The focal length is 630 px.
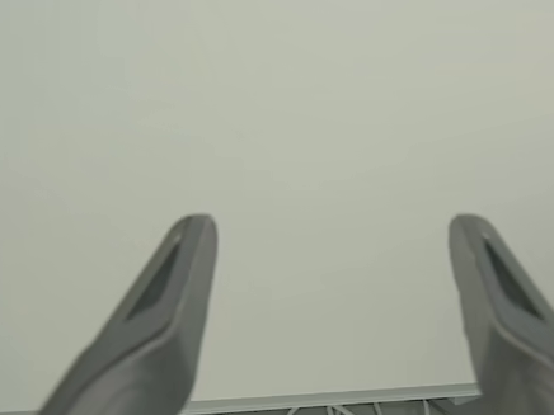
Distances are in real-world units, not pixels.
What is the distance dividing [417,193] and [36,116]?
400 mm

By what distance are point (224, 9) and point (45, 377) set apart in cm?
46.0

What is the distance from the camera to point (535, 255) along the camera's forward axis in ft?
2.393

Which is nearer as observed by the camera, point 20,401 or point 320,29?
point 320,29

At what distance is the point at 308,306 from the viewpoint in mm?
734

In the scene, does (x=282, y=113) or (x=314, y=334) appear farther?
(x=314, y=334)

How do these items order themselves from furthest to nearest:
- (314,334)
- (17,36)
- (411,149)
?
1. (314,334)
2. (411,149)
3. (17,36)

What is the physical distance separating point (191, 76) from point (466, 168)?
0.313 m

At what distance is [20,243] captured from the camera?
0.679 metres

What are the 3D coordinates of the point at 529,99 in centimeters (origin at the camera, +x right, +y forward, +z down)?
(27.5, 65.2, -11.9)

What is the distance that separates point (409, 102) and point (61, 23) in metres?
0.347

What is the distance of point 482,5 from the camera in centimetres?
60.9

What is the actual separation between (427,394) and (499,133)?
0.356 metres

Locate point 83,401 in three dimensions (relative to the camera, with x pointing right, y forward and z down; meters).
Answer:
(-0.022, 0.074, 0.022)

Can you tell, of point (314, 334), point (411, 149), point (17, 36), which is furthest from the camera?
point (314, 334)

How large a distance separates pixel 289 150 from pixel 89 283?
26.1cm

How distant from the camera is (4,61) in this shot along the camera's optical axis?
60.6 centimetres

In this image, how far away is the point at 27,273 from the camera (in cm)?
69.4

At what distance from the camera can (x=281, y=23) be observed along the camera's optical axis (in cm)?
60.5

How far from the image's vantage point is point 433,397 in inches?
31.76

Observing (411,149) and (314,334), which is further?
(314,334)

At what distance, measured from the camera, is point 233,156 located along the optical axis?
2.151 ft

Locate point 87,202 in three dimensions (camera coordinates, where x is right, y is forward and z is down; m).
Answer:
(-0.194, 0.666, -0.006)
